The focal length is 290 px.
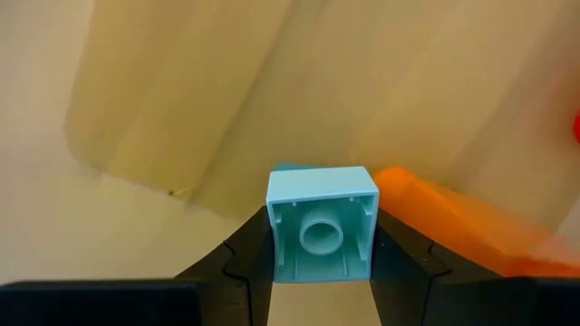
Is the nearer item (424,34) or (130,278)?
(424,34)

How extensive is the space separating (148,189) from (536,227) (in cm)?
19.0

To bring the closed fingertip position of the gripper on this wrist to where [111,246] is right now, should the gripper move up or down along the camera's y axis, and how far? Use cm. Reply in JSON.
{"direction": "down", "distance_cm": 2.1}

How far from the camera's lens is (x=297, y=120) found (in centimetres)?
13.1

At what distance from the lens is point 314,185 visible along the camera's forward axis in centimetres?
9.2

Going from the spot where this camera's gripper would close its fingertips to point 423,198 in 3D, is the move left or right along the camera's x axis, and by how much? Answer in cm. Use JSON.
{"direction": "right", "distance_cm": 4.7}

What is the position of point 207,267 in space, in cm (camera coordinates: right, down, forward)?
(-1.8, 2.1, 6.2)

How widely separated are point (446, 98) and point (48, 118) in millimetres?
177

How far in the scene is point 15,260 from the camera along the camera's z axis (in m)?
0.144

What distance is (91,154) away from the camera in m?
0.133

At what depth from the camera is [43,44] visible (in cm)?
12.2

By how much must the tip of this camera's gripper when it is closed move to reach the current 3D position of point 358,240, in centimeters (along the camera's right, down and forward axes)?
(1.1, 0.5, -1.5)

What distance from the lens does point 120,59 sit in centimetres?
12.4

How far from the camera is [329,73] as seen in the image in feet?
0.416

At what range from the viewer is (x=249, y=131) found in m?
0.132

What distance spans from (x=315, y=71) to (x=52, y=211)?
140mm

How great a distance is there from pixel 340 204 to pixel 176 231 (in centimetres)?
8.9

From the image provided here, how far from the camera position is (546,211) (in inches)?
5.66

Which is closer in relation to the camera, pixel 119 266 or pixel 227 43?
pixel 227 43

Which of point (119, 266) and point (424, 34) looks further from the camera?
point (119, 266)

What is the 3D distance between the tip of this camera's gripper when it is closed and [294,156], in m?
0.036

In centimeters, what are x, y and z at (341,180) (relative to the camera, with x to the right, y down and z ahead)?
(1.5, 0.5, 9.3)

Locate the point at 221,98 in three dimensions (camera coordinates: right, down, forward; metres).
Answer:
(-0.031, -0.030, 0.128)

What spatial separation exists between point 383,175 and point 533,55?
83 millimetres
